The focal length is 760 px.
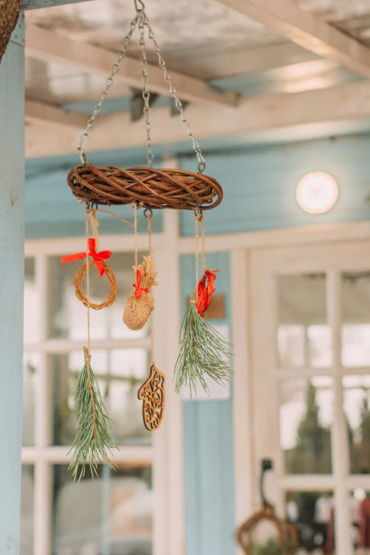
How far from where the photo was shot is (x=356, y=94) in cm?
324

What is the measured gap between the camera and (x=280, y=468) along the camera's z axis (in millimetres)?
3757

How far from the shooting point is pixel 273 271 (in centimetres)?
387

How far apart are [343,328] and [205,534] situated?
1.24 meters

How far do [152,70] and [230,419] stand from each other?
178 centimetres

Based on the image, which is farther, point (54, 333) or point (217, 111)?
point (54, 333)

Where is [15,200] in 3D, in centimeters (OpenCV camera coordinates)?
(-40, -19, 182)

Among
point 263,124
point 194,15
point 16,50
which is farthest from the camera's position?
point 263,124

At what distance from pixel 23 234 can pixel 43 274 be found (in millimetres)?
2403

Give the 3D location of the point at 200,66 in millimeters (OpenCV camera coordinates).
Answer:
(67, -899, 3230)

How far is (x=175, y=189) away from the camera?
5.58 ft

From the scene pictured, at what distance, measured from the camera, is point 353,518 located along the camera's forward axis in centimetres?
362

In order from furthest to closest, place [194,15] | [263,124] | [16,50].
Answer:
[263,124] → [194,15] → [16,50]

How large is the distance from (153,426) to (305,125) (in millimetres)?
2004

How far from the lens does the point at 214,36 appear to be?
2.95m

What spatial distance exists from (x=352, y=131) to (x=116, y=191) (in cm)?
228

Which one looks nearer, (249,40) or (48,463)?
(249,40)

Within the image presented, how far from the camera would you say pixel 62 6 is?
106 inches

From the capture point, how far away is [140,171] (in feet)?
5.57

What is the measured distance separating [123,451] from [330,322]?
4.16 feet

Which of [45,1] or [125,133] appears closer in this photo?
[45,1]

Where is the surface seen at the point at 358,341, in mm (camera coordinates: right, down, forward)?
(851, 315, 3723)

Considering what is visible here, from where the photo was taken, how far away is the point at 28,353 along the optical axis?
4.18m
